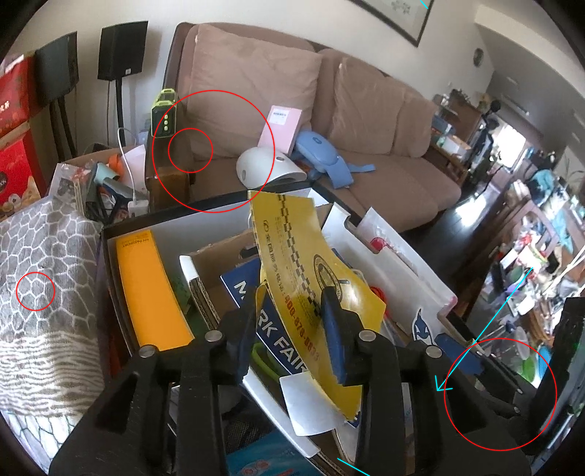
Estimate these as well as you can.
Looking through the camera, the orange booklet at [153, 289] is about 14.4 cm away.
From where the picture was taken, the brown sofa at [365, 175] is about 93.3 cm away.
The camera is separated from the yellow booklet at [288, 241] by 11.5 cm.
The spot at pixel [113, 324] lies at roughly 22.3 cm from the camera.
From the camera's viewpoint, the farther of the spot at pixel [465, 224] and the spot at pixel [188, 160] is the spot at pixel [465, 224].
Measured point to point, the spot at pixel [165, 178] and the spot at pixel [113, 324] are 25.7 cm apart.
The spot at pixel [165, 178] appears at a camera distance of 34.7 cm.
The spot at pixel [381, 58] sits 112.0 cm from the camera.
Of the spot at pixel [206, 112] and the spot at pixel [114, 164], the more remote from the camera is the spot at pixel [206, 112].
